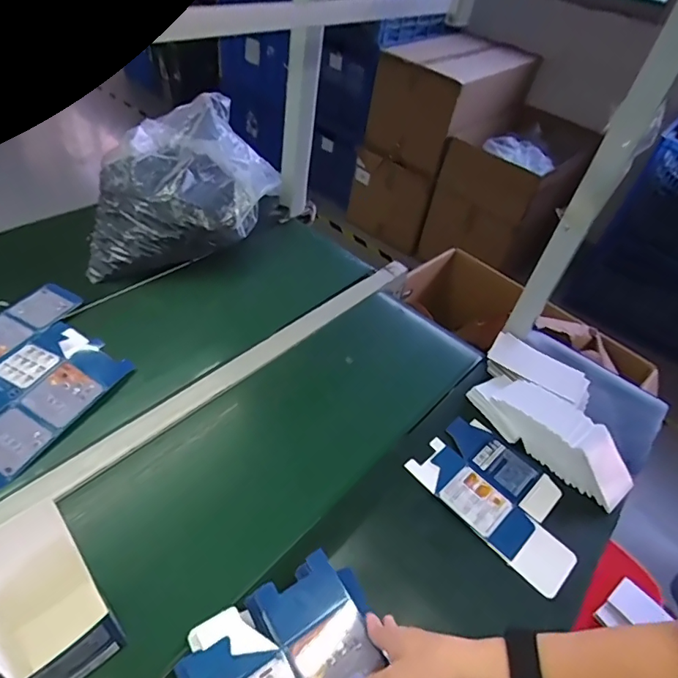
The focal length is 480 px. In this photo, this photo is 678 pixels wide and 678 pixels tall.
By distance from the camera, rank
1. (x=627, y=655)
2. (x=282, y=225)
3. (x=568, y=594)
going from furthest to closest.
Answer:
(x=282, y=225)
(x=568, y=594)
(x=627, y=655)

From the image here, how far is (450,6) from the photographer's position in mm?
647

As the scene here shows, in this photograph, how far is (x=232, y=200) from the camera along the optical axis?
2.908 ft

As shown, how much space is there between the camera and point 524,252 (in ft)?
5.982

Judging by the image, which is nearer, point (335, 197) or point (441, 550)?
point (441, 550)

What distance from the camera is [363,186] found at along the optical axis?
1.995 metres

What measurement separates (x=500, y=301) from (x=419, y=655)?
41.55 inches

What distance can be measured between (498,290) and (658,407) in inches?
22.69

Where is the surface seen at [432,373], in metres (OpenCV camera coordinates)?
(0.165, 0.060, 0.855)

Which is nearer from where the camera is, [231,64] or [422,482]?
[422,482]

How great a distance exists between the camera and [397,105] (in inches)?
68.06

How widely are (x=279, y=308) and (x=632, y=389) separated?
0.729 metres

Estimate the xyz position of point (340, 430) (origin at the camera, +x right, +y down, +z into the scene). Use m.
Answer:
(0.003, 0.135, 0.721)

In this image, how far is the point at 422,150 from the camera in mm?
1760

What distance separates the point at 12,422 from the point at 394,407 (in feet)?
1.744

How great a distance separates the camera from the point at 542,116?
1898mm

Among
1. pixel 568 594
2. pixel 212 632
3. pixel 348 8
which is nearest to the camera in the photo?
pixel 212 632

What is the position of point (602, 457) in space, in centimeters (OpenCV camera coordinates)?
(37.5, 16.8, 69.0)

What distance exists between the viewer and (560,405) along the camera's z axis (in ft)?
2.415

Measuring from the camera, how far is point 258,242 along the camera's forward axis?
1071mm

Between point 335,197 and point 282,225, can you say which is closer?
point 282,225

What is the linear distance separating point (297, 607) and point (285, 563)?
0.138 m

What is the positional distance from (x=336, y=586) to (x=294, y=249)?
74.3cm
